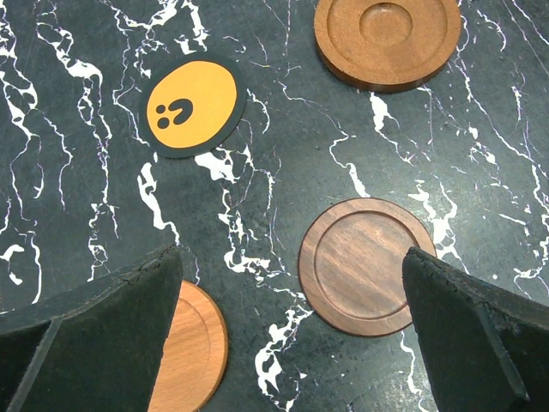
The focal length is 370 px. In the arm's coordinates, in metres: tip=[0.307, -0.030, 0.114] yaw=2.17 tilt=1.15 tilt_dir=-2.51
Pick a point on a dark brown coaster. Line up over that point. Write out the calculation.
Dark brown coaster: at (385, 40)
Where the gripper would land: (301, 275)
Error right in the picture ≈ 0.063 m
Error up in the picture ≈ 0.176 m
Picture right, in the arm's axes = (cos(yaw), sin(yaw)) = (cos(2.17), sin(2.17)) = (-0.564, 0.826)
Picture up, in the arm's axes = (-sin(yaw), cos(yaw)) = (-0.826, -0.564)
Move = error right × picture right + error up × picture up = 0.063 × (-0.564, 0.826) + 0.176 × (-0.826, -0.564) = (-0.181, -0.047) m
Goal = tip + move = (0.307, -0.030) + (-0.181, -0.047) = (0.126, -0.077) m
Distance to move = √((-0.181)² + (-0.047)²) = 0.187 m
Already lined up (within 0.02 m)? 0.187 ≥ 0.02, so no
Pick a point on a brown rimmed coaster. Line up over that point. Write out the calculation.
Brown rimmed coaster: at (360, 236)
Where the gripper would land: (301, 275)
Error right in the picture ≈ 0.039 m
Error up in the picture ≈ 0.025 m
Picture right, in the arm's axes = (cos(yaw), sin(yaw)) = (cos(2.17), sin(2.17)) = (-0.564, 0.826)
Picture up, in the arm's axes = (-sin(yaw), cos(yaw)) = (-0.826, -0.564)
Move = error right × picture right + error up × picture up = 0.039 × (-0.564, 0.826) + 0.025 × (-0.826, -0.564) = (-0.043, 0.018) m
Goal = tip + move = (0.307, -0.030) + (-0.043, 0.018) = (0.264, -0.012) m
Distance to move = √((-0.043)² + 0.018²) = 0.047 m
Already lined up (within 0.02 m)? 0.047 ≥ 0.02, so no
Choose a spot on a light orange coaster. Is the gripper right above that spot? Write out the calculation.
Light orange coaster: at (196, 343)
Where the gripper would land: (301, 275)
Error right in the picture ≈ -0.067 m
Error up in the picture ≈ -0.043 m
Picture right, in the arm's axes = (cos(yaw), sin(yaw)) = (cos(2.17), sin(2.17)) = (-0.564, 0.826)
Picture up, in the arm's axes = (-sin(yaw), cos(yaw)) = (-0.826, -0.564)
Move = error right × picture right + error up × picture up = -0.067 × (-0.564, 0.826) + (-0.043) × (-0.826, -0.564) = (0.073, -0.031) m
Goal = tip + move = (0.307, -0.030) + (0.073, -0.031) = (0.380, -0.061) m
Distance to move = √(0.073² + (-0.031)²) = 0.079 m
Lined up (within 0.02 m)? 0.079 ≥ 0.02, so no
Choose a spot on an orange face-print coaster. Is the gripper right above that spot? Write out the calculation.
Orange face-print coaster: at (193, 100)
Where the gripper would land: (301, 275)
Error right in the picture ≈ -0.083 m
Error up in the picture ≈ 0.132 m
Picture right, in the arm's axes = (cos(yaw), sin(yaw)) = (cos(2.17), sin(2.17)) = (-0.564, 0.826)
Picture up, in the arm's axes = (-sin(yaw), cos(yaw)) = (-0.826, -0.564)
Move = error right × picture right + error up × picture up = -0.083 × (-0.564, 0.826) + 0.132 × (-0.826, -0.564) = (-0.062, -0.143) m
Goal = tip + move = (0.307, -0.030) + (-0.062, -0.143) = (0.245, -0.173) m
Distance to move = √((-0.062)² + (-0.143)²) = 0.156 m
Lined up (within 0.02 m)? 0.156 ≥ 0.02, so no
